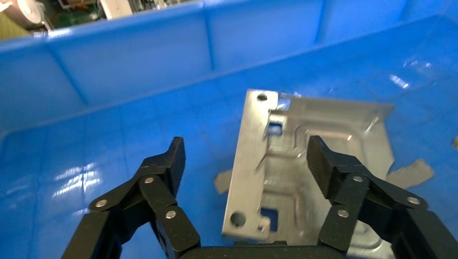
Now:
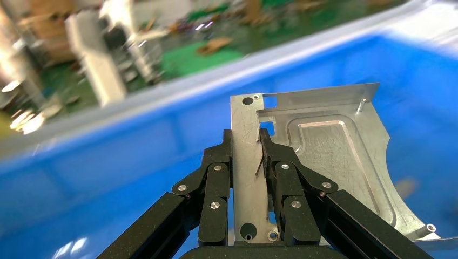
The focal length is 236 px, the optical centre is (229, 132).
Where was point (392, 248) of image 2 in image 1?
on the gripper
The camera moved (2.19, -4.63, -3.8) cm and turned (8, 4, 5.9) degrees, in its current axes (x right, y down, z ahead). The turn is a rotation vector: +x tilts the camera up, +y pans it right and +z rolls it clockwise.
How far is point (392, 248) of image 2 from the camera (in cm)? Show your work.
Same point in image 1: it moves with the camera, so can't triangulate
Estimated depth ≈ 7.8 cm
